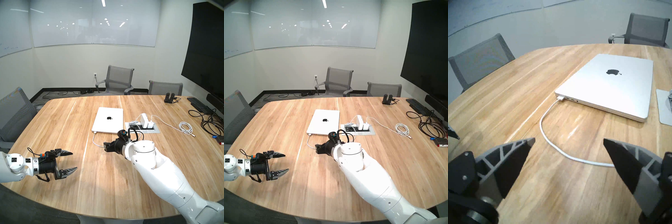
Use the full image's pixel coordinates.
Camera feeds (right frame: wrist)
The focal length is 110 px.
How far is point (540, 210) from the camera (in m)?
0.125
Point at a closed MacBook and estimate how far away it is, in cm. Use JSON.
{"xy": [613, 87], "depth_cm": 26.7}
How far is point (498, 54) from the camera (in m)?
0.781
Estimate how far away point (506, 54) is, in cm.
82.7
